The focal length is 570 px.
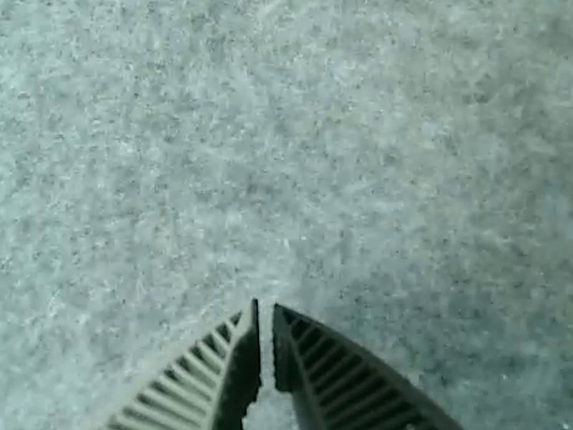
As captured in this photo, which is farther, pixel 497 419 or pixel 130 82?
pixel 130 82

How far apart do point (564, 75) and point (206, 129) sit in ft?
0.309

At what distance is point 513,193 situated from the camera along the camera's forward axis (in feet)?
0.453

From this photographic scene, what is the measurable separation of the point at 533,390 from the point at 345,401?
0.199 ft

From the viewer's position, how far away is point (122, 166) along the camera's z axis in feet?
0.502

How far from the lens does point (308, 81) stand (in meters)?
0.151

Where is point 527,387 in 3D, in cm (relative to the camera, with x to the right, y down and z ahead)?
(5.5, 3.9, 12.8)

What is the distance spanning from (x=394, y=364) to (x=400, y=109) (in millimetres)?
64

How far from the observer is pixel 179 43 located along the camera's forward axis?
0.521 ft

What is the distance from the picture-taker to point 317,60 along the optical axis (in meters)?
0.152

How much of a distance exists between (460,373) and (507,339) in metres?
0.014

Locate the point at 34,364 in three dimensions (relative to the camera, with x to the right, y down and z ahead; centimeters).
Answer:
(-6.1, 3.6, 14.2)

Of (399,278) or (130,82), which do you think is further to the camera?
(130,82)

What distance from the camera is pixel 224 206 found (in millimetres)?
146

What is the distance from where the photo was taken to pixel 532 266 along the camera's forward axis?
134 mm

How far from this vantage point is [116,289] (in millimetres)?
144

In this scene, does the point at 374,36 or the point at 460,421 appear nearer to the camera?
the point at 460,421

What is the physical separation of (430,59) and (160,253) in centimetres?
8.6

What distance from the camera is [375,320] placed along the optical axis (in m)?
0.134

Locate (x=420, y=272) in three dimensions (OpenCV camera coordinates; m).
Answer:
(0.032, 0.014, 0.136)
